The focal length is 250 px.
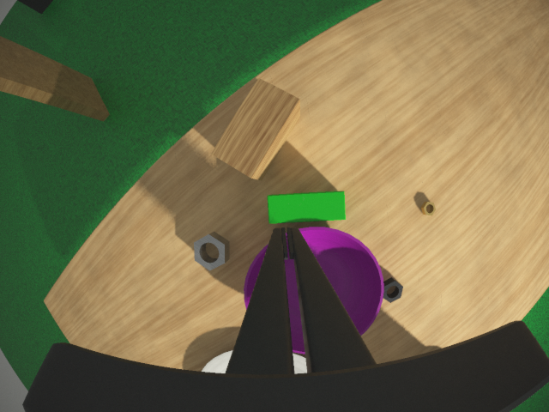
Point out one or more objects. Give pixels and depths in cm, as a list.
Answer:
- block (306, 207): 25.0 cm
- nut (203, 254): 29.8 cm

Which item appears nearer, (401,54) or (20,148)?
(401,54)

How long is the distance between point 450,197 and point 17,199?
101.43 inches

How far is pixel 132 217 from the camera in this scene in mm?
318

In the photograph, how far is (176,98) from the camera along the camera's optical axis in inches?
44.82

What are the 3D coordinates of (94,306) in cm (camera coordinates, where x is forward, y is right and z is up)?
(33.9, -31.0, -17.4)

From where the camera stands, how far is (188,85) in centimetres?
112.8

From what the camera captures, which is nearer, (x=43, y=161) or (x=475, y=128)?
(x=475, y=128)

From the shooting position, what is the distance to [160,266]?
317 millimetres

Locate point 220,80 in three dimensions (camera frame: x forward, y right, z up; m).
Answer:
(1.111, -0.263, 0.608)

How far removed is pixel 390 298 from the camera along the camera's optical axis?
27.5cm

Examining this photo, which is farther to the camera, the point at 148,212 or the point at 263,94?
the point at 148,212

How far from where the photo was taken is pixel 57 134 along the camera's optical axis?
1243 mm

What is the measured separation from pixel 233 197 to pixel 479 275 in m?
0.360

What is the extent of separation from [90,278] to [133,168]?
3.298 ft

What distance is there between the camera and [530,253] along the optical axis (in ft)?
0.849

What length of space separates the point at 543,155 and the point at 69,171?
2020 millimetres

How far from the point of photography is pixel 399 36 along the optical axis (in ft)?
0.868
